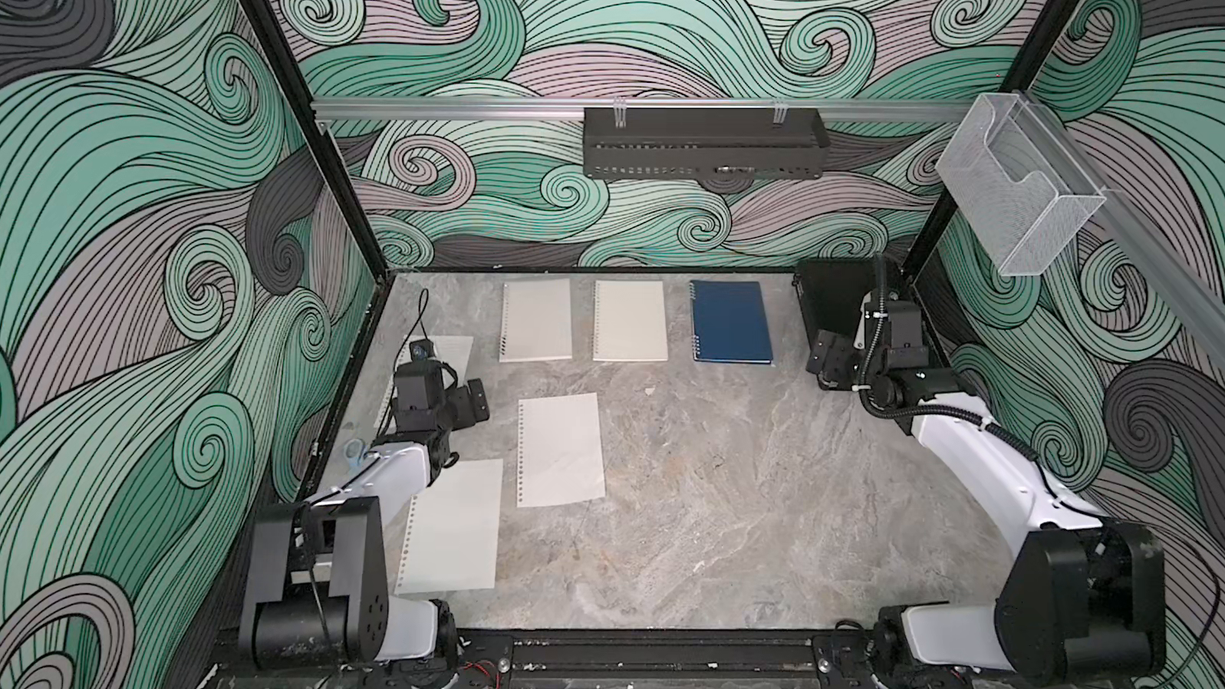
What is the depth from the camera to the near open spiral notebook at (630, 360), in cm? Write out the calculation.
True span ~ 14.3 cm
Edge pixels: (593, 361), (666, 360)
Apparent span = sqrt((666 - 593)**2 + (361 - 360)**2) = 73 px
Focal length ~ 560 px
Depth = focal length * true span / apparent span = 560 * 14.3 / 73 = 109.7 cm
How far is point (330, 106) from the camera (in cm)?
96.3
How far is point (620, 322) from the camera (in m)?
1.131
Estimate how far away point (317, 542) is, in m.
0.480
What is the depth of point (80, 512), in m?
0.584
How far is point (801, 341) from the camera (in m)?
1.113
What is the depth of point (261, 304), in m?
0.879
